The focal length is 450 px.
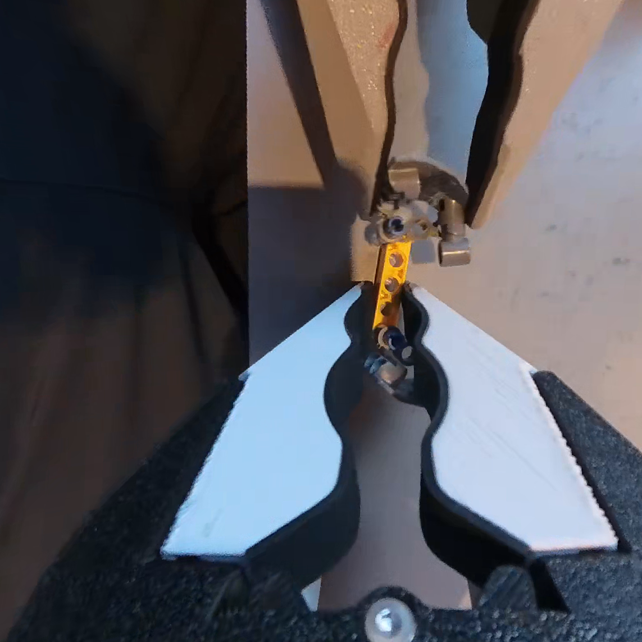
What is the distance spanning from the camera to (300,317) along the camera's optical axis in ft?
0.51

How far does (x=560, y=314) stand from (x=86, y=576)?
0.505ft

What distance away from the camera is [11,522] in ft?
0.77

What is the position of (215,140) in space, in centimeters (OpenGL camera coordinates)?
(-5.6, 10.1, -27.1)

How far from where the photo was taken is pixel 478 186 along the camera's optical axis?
0.11 metres

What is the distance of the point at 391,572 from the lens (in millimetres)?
154

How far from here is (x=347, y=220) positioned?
0.15 metres

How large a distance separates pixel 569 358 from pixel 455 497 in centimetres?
11.4

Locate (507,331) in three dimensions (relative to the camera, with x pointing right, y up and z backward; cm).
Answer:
(6.8, -0.4, -15.5)

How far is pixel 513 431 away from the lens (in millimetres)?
77

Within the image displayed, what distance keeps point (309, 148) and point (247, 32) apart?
41 millimetres

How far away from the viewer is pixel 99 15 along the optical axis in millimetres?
236

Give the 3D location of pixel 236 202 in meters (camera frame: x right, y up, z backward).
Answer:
(-0.049, 0.072, -0.293)

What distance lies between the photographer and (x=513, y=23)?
0.09 metres

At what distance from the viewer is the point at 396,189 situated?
10.4 centimetres
